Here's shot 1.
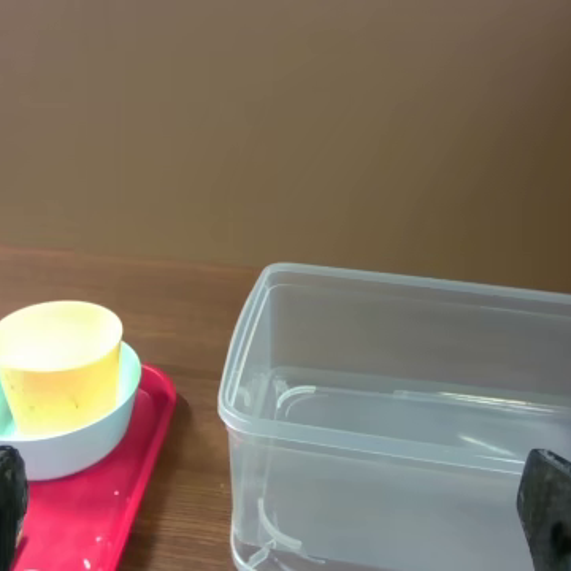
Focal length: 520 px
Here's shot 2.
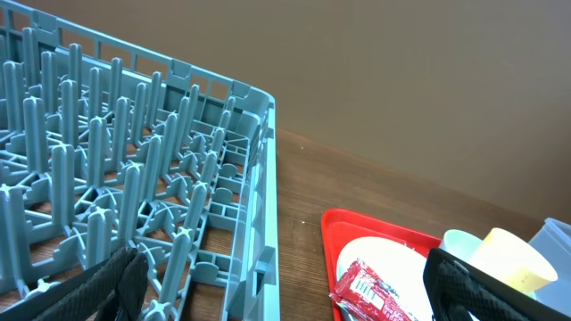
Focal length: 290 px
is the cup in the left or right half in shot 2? Right
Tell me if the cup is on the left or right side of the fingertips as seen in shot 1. Left
